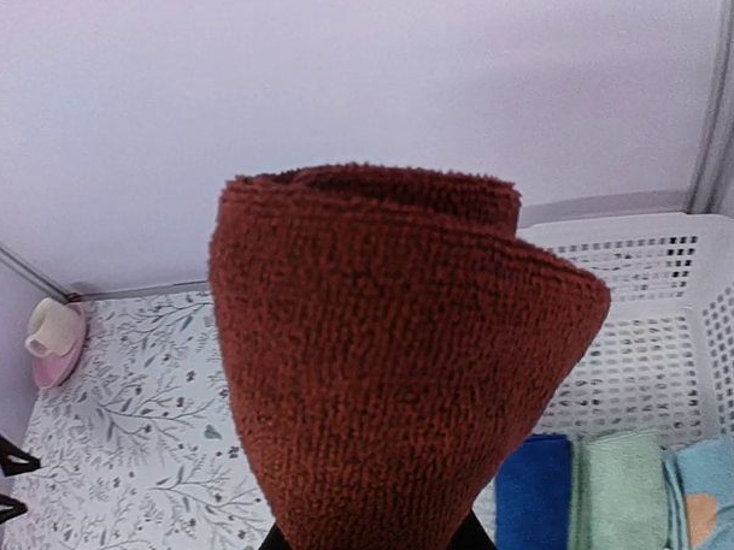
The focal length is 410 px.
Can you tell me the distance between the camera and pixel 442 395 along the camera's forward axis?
5.3 cm

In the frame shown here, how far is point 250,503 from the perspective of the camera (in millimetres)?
397

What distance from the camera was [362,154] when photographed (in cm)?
37.1

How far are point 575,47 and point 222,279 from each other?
30.4 cm

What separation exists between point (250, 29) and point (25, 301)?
2.864ft

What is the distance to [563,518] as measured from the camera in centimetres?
24.0

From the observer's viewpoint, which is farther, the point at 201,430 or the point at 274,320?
the point at 201,430

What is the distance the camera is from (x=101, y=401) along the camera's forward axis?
57.4 cm

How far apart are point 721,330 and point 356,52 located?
394 mm

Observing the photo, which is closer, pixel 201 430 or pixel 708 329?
pixel 708 329

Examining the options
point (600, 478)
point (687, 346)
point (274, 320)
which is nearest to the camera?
point (274, 320)

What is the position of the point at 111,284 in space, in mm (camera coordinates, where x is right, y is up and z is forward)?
(-516, -21, 720)

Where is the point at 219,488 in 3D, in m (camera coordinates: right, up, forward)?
(-0.174, -0.252, 0.419)

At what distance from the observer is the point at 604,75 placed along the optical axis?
0.254 meters

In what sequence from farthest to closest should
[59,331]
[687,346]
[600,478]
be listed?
1. [59,331]
2. [687,346]
3. [600,478]

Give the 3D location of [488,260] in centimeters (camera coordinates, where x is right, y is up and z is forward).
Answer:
(1.6, 0.2, 5.1)

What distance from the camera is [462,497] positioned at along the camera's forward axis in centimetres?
5.8

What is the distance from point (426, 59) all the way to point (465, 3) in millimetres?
56

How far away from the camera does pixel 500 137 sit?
1.083 ft

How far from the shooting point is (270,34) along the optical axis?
0.272 meters

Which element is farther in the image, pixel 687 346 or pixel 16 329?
pixel 16 329

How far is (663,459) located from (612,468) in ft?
0.159

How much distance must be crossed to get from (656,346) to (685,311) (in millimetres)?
50
